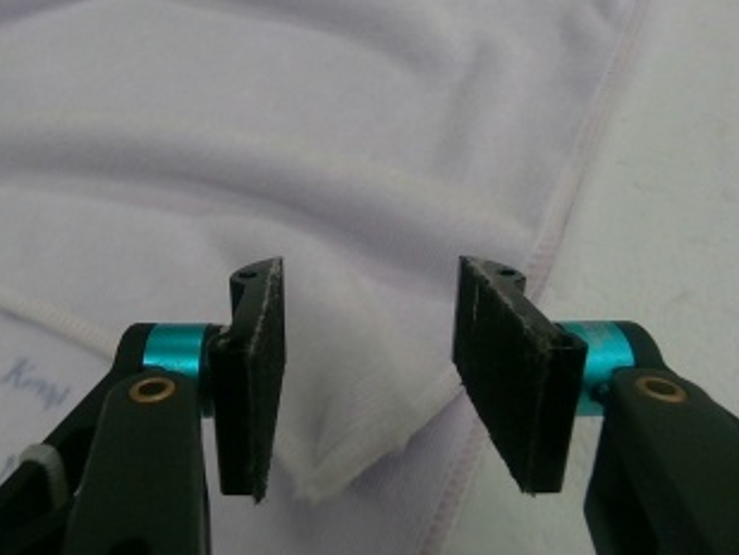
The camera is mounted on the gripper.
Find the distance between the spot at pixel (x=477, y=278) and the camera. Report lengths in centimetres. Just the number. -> 9.4
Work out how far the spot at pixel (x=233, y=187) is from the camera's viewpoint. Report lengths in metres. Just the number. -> 0.196
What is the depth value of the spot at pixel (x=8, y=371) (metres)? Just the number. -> 0.159
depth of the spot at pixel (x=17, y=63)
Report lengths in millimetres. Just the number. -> 271
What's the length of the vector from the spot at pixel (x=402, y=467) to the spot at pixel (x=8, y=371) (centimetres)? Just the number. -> 13.0
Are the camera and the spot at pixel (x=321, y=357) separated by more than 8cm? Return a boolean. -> true
